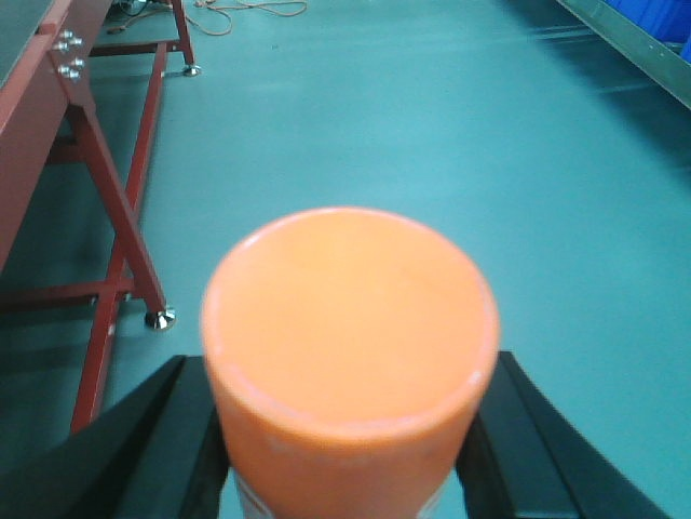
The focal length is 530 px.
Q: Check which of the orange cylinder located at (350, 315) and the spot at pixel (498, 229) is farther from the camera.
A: The spot at pixel (498, 229) is further away.
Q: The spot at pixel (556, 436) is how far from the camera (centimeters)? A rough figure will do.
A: That's 9 centimeters.
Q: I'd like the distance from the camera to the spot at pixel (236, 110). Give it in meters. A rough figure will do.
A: Close to 2.12 meters.
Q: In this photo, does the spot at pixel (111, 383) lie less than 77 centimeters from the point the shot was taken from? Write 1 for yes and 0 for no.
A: 0
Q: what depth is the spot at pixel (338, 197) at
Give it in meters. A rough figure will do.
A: Close to 1.74 meters.
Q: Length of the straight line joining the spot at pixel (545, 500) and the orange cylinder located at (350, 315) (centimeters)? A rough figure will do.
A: That's roughly 4 centimeters.
